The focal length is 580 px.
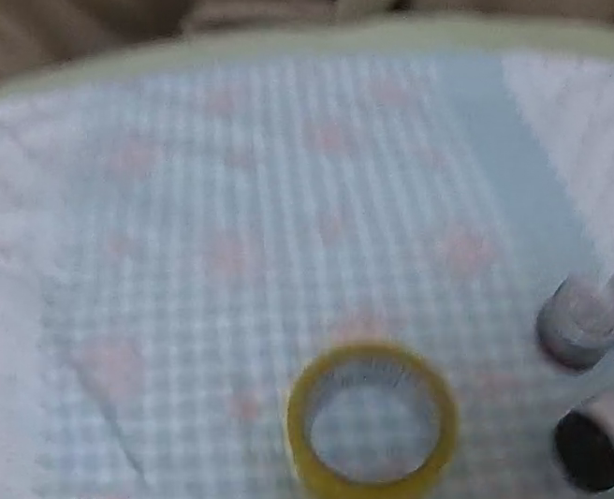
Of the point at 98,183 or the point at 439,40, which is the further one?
the point at 439,40

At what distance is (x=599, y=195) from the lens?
461 mm

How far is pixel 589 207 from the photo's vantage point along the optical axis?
453mm

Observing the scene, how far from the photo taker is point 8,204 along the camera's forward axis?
1.542ft

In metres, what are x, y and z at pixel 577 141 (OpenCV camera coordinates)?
(0.252, -0.111, 0.505)

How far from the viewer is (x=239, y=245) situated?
42.6 centimetres

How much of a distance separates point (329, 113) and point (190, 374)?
286mm

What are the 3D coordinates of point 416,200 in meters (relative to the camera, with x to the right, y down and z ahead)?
(0.086, -0.040, 0.455)

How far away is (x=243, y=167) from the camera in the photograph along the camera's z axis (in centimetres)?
48.3

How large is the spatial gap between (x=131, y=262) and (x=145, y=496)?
17.6 centimetres

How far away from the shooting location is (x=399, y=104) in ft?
1.78

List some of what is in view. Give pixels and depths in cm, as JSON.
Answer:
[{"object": "yellow tape roll", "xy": [372, 427], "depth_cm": 33.9}]

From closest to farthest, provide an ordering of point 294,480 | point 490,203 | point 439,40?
1. point 294,480
2. point 490,203
3. point 439,40

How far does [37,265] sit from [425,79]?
0.41m

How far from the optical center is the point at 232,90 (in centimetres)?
56.8

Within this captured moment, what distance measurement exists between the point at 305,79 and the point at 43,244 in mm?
302

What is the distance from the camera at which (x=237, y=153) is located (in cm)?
49.7

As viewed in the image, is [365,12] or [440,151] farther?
[365,12]
